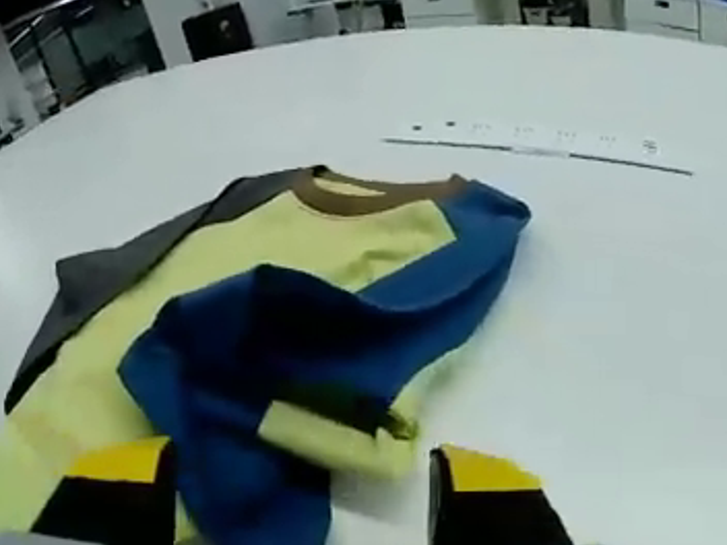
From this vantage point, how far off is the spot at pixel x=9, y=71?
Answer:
385.6 cm
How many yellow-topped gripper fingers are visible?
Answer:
Two fingers
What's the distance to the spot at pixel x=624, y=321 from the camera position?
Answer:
20.0 cm
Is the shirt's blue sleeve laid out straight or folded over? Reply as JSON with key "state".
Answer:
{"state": "folded over"}
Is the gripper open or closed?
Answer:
The gripper is open.
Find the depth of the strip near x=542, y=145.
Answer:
35.0 cm
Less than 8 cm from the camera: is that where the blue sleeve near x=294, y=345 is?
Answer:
nope
